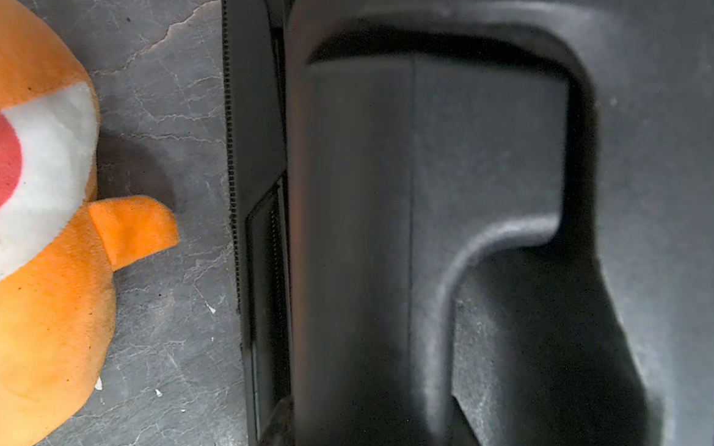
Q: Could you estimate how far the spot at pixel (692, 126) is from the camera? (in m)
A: 0.064 m
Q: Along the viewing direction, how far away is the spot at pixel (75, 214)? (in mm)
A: 180 mm
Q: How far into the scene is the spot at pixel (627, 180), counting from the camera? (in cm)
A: 6.5 cm
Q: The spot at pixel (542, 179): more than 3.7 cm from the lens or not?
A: yep
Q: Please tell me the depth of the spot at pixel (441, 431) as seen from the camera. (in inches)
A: 2.8 in
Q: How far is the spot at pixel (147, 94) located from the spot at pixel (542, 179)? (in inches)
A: 8.9 in
